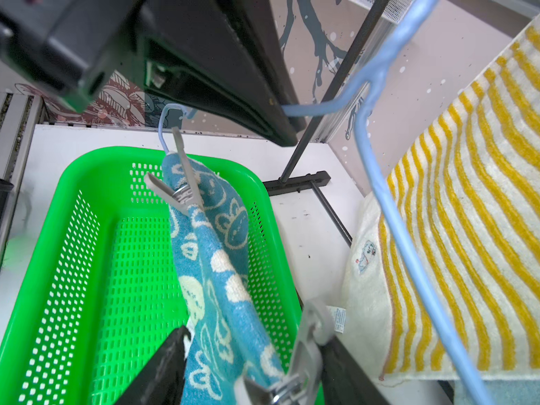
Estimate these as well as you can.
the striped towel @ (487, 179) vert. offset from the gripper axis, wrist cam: 13 mm up
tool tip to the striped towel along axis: 138 mm
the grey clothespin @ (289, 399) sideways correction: 13 mm to the right
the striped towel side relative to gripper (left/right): right
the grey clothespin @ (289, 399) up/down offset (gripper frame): 10 mm down
